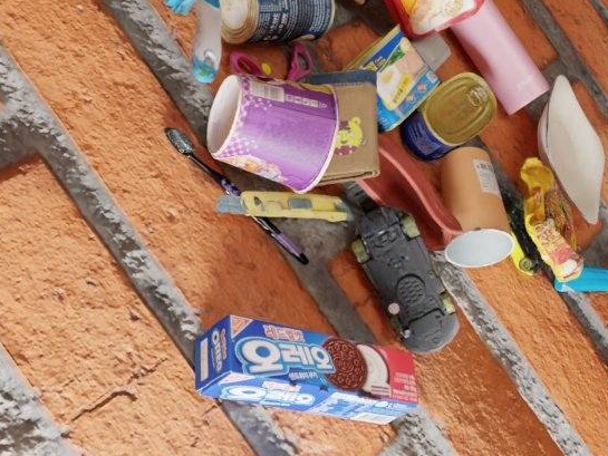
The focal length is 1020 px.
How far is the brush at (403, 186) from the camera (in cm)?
108.6
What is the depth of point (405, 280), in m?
1.019
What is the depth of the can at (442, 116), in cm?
121.6
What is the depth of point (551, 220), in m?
1.209
